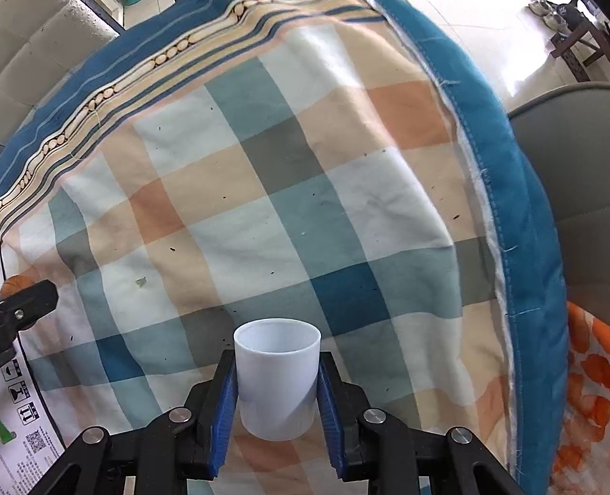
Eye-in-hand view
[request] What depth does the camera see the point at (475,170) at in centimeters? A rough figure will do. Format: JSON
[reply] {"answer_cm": 11}
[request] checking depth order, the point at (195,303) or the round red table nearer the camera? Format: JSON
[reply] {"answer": null}
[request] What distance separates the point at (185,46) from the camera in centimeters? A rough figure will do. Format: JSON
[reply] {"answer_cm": 12}
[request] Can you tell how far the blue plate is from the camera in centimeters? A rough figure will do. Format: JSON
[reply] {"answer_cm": null}
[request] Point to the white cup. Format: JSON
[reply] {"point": [277, 380]}
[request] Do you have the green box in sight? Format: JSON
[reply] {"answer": false}
